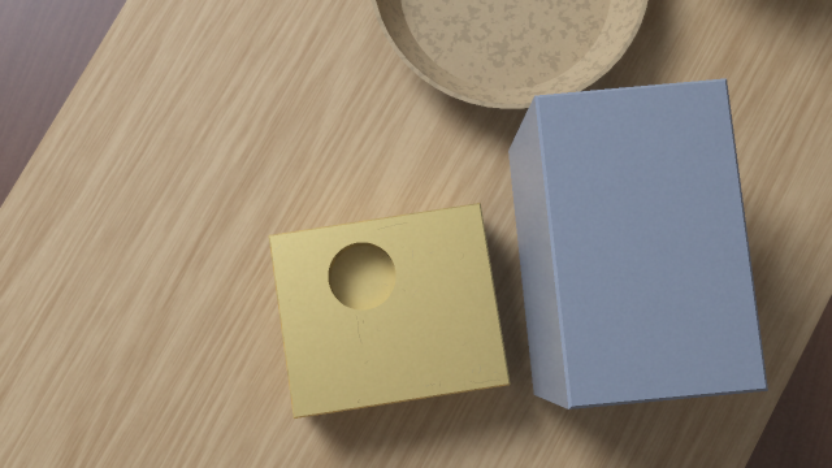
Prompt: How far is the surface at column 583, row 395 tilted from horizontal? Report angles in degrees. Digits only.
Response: 0

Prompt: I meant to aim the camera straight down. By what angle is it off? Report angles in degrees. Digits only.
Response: 7

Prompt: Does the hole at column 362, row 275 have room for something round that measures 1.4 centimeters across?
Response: yes

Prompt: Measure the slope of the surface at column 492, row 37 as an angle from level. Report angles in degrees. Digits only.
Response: 0

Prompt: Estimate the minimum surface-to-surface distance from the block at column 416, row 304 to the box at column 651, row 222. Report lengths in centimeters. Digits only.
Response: 0.9

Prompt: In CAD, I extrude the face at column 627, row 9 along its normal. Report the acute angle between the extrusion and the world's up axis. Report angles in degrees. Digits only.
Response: 57

